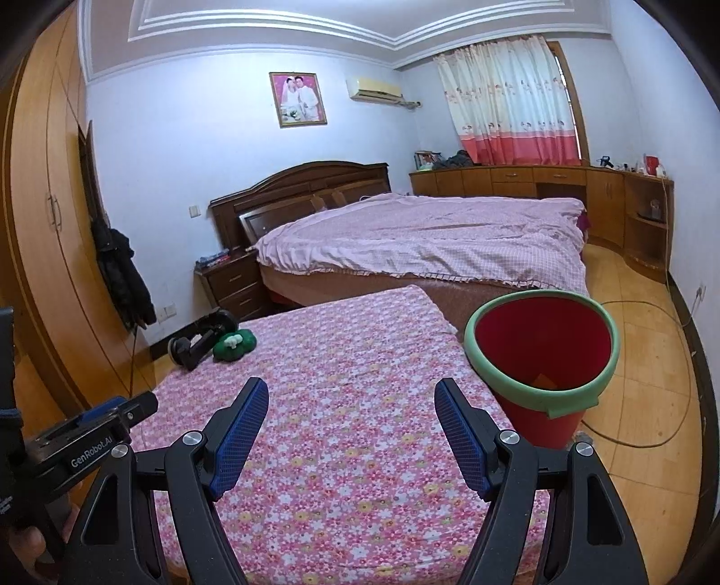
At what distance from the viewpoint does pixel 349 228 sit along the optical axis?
1.86 m

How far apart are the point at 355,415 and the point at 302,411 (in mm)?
71

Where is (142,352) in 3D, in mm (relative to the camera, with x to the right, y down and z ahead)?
(-1389, 289, 1426)

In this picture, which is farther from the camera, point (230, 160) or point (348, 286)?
point (230, 160)

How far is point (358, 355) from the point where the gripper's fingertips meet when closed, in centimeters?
29.3

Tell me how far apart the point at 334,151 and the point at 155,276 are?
2085mm

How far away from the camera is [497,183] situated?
101.66 inches

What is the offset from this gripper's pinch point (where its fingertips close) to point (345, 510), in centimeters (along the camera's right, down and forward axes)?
(-0.8, 14.5, 7.2)

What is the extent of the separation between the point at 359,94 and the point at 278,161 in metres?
1.35

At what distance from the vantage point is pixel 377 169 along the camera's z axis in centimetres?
293.0

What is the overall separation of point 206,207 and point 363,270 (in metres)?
1.55

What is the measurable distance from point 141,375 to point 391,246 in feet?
4.69

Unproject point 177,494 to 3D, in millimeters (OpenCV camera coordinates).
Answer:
(-47, 49, 50)

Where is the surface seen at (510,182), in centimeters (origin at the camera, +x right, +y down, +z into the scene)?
(170.7, -137.0, 245.4)

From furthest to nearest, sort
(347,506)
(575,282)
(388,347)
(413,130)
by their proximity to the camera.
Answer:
1. (413,130)
2. (575,282)
3. (388,347)
4. (347,506)

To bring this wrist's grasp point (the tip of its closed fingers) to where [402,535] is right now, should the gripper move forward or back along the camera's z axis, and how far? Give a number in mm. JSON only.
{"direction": "forward", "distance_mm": 40}

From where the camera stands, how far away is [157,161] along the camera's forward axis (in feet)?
4.95

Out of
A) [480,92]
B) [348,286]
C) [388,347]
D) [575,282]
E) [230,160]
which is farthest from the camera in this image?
[480,92]

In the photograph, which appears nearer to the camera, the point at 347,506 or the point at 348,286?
the point at 347,506

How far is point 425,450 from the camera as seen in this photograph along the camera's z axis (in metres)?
0.24

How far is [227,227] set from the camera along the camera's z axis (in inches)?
79.77

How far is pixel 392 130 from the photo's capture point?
3036mm

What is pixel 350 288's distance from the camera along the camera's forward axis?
4.137 feet

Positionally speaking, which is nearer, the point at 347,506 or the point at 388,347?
the point at 347,506

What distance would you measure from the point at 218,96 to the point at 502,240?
243.5 centimetres

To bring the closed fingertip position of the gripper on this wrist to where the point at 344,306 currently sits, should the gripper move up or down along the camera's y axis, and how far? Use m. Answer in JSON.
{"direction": "up", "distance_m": 0.039}

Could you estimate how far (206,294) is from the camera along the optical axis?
198.1 centimetres
